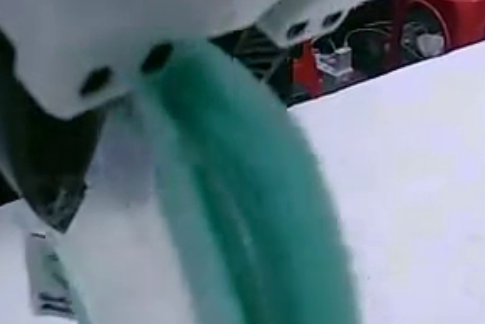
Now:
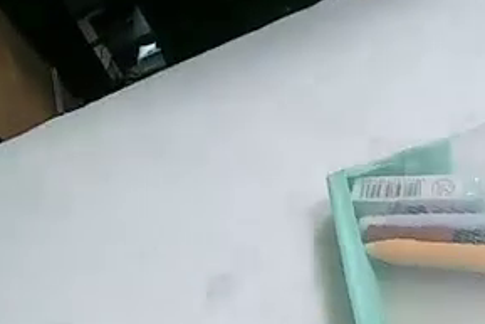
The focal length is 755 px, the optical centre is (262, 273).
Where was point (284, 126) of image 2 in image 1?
out of view
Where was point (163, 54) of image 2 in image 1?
out of view
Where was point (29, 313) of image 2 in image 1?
out of view
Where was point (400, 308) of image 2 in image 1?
out of view
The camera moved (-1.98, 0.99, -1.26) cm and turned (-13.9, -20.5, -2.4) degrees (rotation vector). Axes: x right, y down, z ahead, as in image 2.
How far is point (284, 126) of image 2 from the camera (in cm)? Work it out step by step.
In image 1: out of view, so can't triangulate
Depth by eye: about 47.9 cm
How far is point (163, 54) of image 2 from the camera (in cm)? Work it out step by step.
In image 1: out of view, so can't triangulate
Depth by eye: about 78.3 cm
